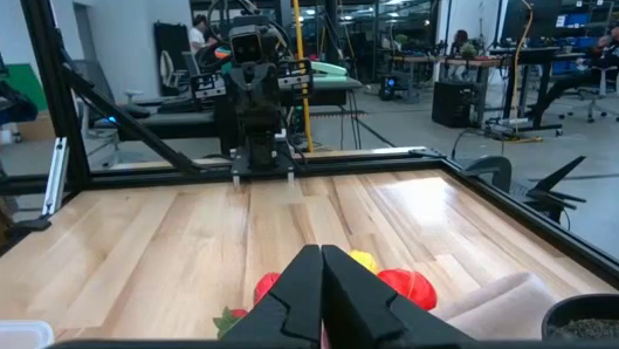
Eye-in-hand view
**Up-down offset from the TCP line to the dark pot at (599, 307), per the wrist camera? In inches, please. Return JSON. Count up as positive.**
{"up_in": -3.8}

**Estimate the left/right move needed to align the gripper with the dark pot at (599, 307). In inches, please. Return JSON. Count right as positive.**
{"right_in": 7.4}

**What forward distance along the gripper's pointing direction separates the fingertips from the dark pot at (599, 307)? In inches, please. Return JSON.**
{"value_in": 4.1}

